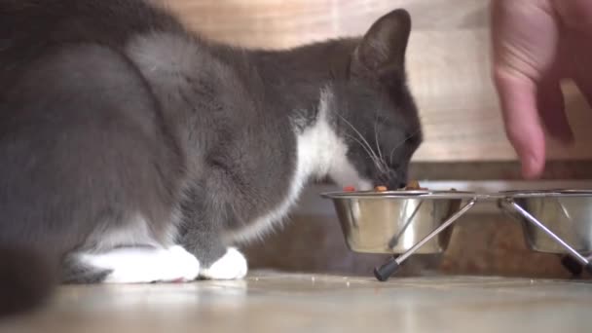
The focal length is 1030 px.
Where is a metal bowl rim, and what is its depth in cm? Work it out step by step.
Pixel: (400, 194)
Edges: (322, 194), (480, 196)
Size in the image = sqrt((480 - 322)**2 + (196 - 194)**2) = 158 px
True size ~ 12.7 cm
Distance = focal length * true size / size in the image = 1030 * 12.7 / 158 = 82.8 cm
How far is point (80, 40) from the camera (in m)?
0.785
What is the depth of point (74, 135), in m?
0.728
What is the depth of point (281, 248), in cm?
107.1
